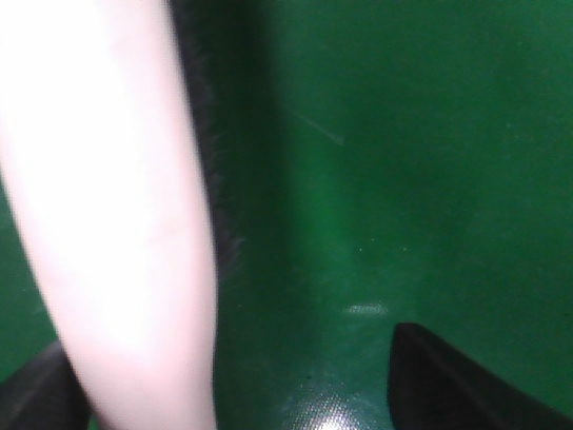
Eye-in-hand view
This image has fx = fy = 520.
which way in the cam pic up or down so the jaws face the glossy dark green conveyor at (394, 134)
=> up
